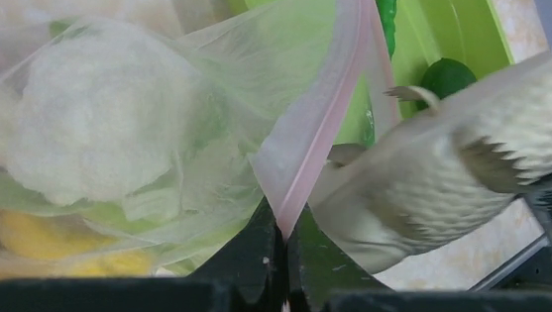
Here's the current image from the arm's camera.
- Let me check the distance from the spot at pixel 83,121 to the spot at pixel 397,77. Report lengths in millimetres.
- 358 mm
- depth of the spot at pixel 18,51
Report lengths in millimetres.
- 335 mm
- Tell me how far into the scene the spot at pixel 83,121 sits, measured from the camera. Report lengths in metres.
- 0.258 m
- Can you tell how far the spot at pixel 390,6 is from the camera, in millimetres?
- 474 mm
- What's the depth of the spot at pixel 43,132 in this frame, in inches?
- 10.2 in
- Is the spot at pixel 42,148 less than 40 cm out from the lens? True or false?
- true
